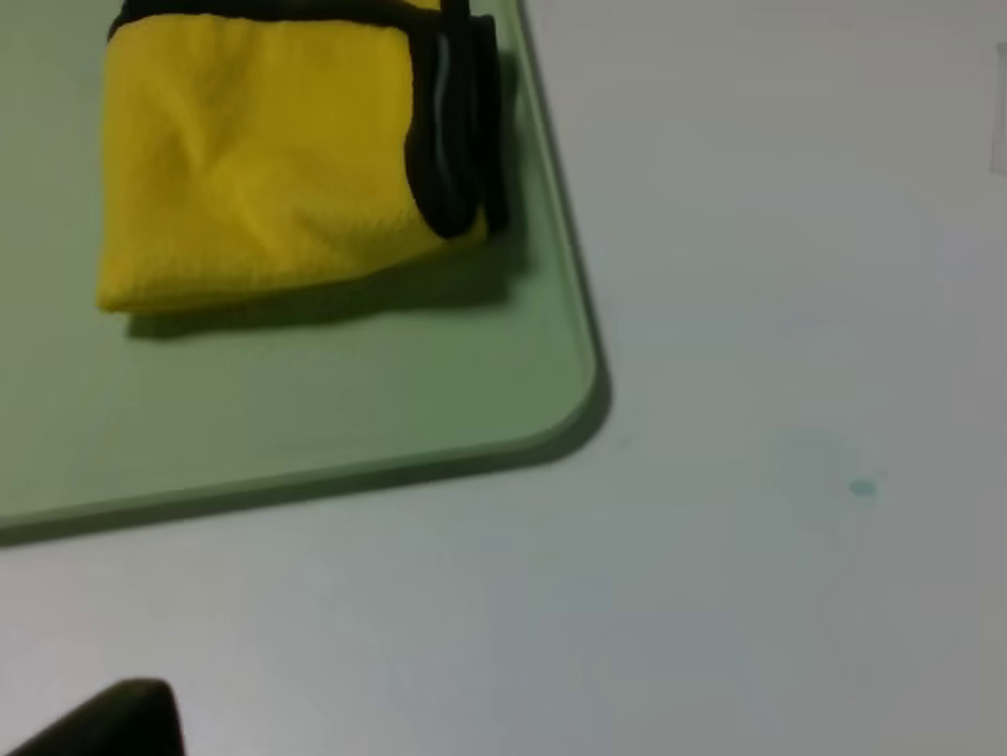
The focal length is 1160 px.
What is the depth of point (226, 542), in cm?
37.3
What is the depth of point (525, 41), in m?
0.483
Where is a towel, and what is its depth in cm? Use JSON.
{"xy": [295, 142], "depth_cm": 41.1}
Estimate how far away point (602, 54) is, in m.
0.485
